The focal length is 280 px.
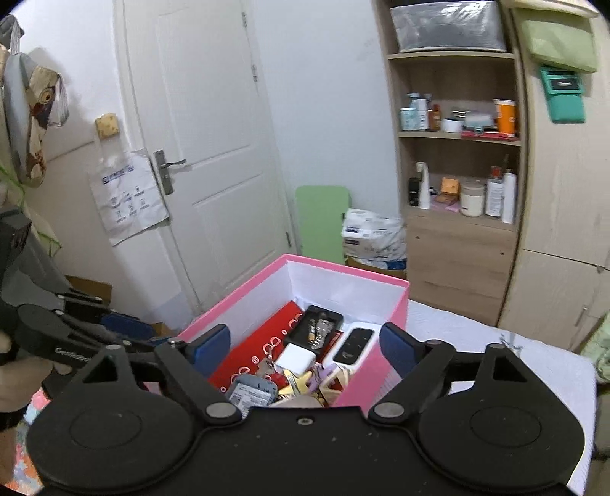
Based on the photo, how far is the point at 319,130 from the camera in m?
1.457

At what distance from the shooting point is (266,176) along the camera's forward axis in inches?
64.31

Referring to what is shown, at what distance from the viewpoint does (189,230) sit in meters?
1.277

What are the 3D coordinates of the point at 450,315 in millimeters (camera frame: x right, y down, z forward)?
(245, 87, 421)

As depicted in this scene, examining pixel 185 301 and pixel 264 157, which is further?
pixel 264 157

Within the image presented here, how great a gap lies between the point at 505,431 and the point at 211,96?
1.533m

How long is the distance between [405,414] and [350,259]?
1500mm

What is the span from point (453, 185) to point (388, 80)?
0.491 m

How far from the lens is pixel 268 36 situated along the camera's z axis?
124.2 cm

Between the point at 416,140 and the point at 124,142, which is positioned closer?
the point at 124,142

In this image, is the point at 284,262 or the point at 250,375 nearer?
the point at 250,375

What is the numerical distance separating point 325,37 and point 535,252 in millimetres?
1370

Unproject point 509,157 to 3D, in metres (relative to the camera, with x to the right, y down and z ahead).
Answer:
(0.865, -0.446, 0.896)

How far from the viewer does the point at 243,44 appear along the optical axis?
1241mm

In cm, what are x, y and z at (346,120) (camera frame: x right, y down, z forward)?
(22.4, -74.5, 134.2)

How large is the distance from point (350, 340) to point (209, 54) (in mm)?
1483

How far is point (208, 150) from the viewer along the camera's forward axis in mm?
1270

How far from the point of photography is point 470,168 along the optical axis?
1.042 meters

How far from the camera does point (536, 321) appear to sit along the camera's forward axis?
2.798ft

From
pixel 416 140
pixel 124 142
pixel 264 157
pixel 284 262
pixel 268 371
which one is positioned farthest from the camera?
pixel 264 157

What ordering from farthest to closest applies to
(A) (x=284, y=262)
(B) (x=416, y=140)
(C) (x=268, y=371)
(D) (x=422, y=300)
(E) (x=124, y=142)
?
(D) (x=422, y=300) → (B) (x=416, y=140) → (E) (x=124, y=142) → (A) (x=284, y=262) → (C) (x=268, y=371)

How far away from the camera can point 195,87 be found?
1107 mm

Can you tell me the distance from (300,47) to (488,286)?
149.3 centimetres
